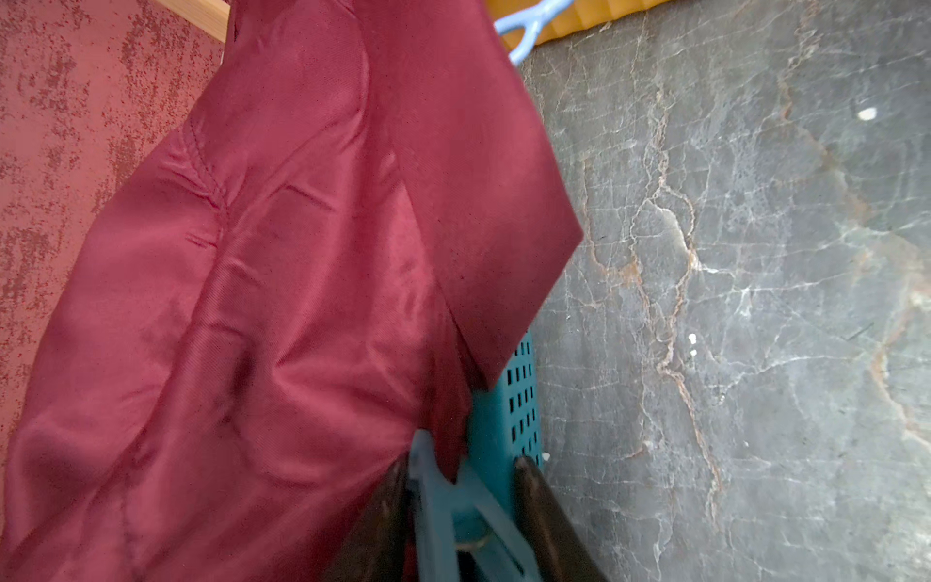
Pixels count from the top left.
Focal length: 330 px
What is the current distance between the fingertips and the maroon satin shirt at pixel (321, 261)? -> 7.5 cm.
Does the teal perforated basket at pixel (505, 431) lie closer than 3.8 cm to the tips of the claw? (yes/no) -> Yes.
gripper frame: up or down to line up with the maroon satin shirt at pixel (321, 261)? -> Up.
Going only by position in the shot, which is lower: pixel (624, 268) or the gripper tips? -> The gripper tips.
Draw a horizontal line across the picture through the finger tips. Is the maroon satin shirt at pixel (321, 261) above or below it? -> Above.
